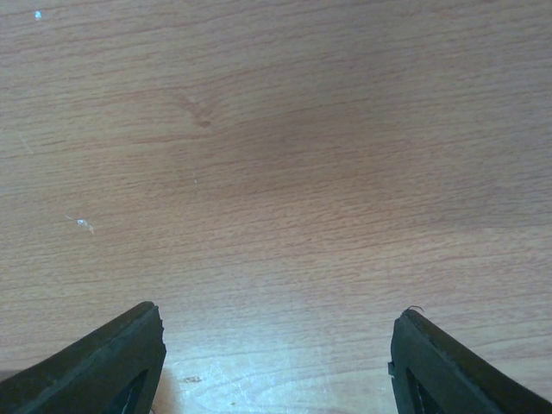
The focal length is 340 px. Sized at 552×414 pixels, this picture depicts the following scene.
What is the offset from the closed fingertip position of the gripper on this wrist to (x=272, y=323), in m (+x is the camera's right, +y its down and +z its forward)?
(-0.003, 0.014, 0.042)

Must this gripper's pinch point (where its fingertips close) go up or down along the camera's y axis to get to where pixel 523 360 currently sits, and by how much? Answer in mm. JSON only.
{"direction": "down", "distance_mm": 24}

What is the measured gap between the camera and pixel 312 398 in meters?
0.139

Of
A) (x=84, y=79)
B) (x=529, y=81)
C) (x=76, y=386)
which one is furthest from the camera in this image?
(x=84, y=79)

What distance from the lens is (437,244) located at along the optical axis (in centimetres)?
12.4

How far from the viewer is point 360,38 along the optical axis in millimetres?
119

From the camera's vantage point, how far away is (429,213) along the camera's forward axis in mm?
123

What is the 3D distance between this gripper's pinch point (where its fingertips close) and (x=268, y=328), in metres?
0.046

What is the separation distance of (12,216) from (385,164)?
159 millimetres

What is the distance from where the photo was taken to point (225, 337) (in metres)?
0.141

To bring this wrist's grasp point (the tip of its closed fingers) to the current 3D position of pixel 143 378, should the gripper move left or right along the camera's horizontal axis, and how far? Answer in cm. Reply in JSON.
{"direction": "left", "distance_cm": 3.3}

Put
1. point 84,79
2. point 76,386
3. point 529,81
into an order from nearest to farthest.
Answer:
point 76,386 < point 529,81 < point 84,79

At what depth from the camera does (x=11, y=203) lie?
5.76 inches

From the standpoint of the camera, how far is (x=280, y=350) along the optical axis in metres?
0.138

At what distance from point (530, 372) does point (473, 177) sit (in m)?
0.077

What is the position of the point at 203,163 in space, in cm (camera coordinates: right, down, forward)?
(-2.9, -1.7, 13.2)

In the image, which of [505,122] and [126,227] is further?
[126,227]

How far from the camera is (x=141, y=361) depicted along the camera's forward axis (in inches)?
3.07

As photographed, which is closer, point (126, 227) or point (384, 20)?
point (384, 20)

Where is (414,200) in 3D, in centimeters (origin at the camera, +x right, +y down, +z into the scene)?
(5.0, -0.2, 12.3)

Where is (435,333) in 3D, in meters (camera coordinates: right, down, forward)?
(0.037, 0.030, 0.078)

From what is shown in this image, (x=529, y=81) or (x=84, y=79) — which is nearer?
(x=529, y=81)

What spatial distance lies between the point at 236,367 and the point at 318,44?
5.20 inches

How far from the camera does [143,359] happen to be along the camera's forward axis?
0.079 meters

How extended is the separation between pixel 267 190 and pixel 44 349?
12.9cm

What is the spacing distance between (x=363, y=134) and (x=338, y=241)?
0.041 metres

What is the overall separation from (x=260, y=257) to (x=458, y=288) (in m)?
0.076
